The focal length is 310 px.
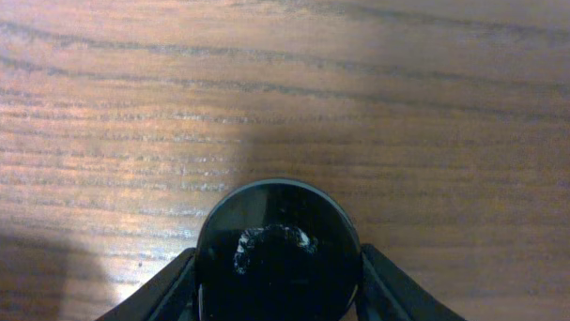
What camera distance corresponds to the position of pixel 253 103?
0.342ft

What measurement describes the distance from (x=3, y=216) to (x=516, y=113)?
179 mm

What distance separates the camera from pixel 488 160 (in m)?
0.100

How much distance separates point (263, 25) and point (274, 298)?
0.088m

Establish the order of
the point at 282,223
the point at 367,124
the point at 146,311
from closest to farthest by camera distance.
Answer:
the point at 146,311
the point at 282,223
the point at 367,124

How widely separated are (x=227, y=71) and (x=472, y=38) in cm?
8.4

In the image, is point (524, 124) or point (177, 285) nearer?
point (177, 285)

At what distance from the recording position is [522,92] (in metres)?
0.101

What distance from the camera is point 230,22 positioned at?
0.350 feet

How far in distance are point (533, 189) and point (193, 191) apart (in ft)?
0.366

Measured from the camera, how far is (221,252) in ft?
0.268

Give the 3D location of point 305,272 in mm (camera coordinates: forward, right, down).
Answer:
(82, 6, 30)

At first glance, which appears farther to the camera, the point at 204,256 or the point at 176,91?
the point at 176,91

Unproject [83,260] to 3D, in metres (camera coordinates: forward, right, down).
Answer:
(0.103, -0.069, 0.034)

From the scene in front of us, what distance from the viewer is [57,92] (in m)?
0.108

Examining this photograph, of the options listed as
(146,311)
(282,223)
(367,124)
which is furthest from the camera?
(367,124)

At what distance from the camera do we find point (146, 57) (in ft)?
0.352

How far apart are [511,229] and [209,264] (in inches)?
3.72

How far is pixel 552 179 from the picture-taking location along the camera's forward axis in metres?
0.098

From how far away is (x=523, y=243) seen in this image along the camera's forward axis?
97 mm

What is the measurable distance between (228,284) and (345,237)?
0.034 meters

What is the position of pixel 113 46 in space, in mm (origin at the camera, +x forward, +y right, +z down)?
(108, -62, -41)

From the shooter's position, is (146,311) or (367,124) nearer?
(146,311)
